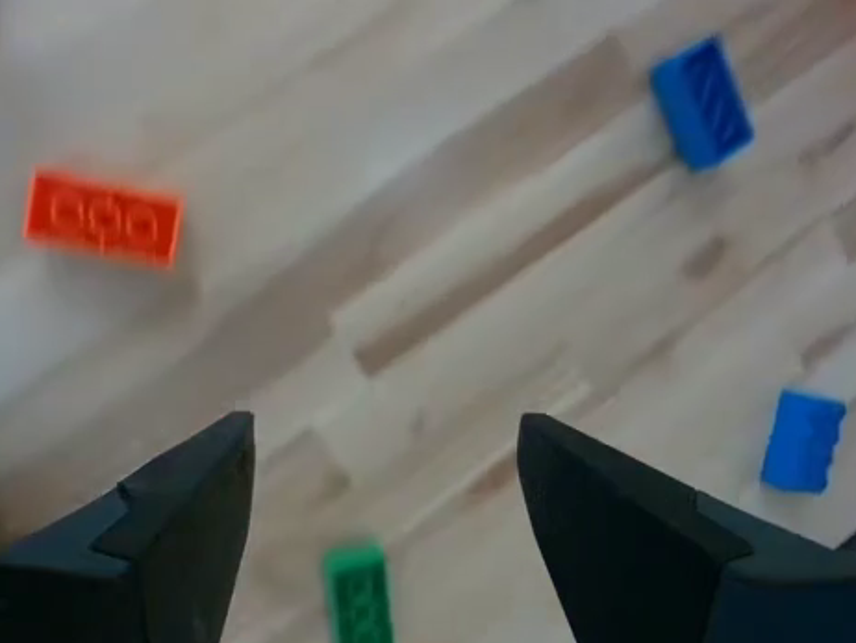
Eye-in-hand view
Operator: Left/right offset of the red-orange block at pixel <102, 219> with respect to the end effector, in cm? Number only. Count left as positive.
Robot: 11.8
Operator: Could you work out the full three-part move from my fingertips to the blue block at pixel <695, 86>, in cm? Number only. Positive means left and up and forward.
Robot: [-18.8, 7.5, 26.8]
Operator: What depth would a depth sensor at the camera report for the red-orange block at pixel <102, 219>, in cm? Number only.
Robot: 26.7
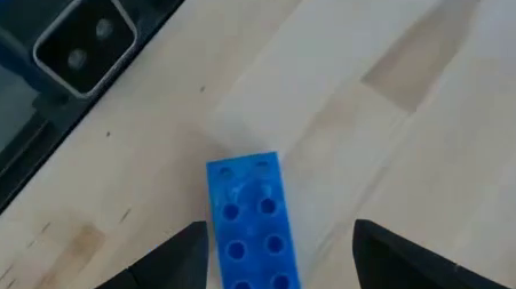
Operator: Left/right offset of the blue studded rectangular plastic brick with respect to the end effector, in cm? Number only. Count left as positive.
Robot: 0.8
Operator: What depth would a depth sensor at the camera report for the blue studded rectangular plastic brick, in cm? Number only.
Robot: 15.6
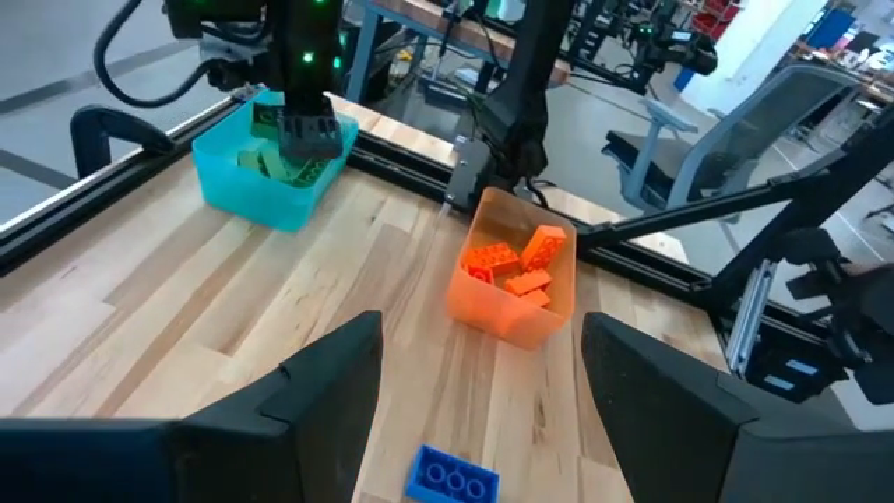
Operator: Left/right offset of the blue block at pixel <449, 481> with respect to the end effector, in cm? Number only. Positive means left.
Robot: 1.1
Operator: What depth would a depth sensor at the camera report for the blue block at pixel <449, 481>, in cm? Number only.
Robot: 33.4
